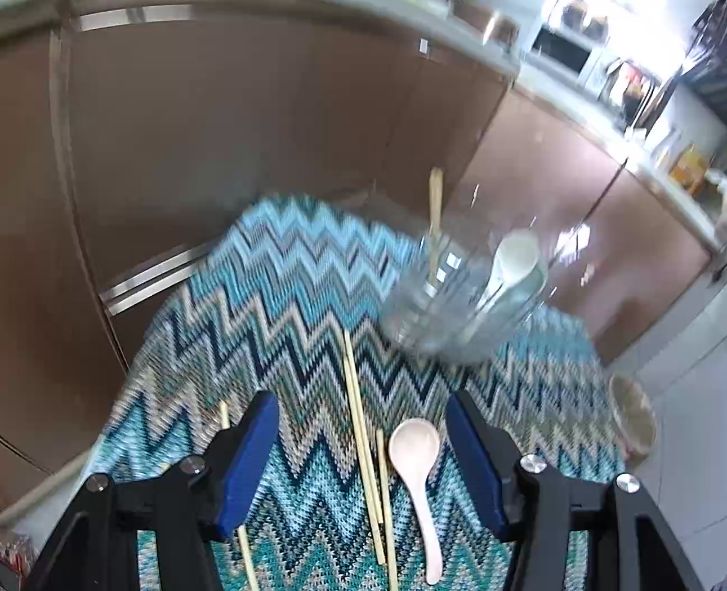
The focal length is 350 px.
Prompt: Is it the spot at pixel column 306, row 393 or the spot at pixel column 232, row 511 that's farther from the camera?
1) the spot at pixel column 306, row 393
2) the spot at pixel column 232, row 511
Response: 1

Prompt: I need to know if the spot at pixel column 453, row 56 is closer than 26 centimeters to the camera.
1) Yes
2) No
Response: 2

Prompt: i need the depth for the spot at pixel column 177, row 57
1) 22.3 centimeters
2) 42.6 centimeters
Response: 1

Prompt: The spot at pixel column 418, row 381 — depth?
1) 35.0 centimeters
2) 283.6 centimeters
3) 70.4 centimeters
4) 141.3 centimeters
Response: 1

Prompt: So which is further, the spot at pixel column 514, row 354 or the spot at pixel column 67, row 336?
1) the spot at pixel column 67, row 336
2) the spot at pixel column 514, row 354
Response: 2

